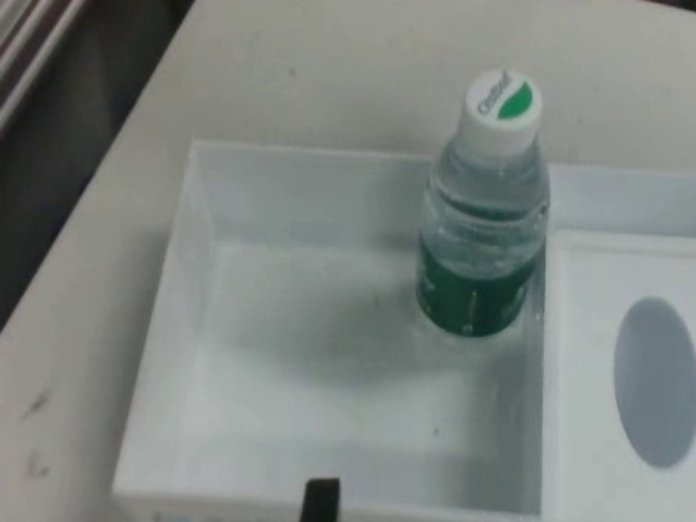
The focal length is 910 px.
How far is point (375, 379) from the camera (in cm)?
51.2
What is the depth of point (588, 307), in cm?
45.4
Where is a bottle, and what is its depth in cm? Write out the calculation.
Position in the image: (485, 199)
Edges: (425, 194), (546, 211)
Span in the image = sqrt((546 - 425)**2 + (211 - 194)**2) = 122 px
True span ~ 5.7 cm
Depth = focal length * true span / span in the image = 910 * 5.7 / 122 = 42.5 cm
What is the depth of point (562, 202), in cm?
52.3
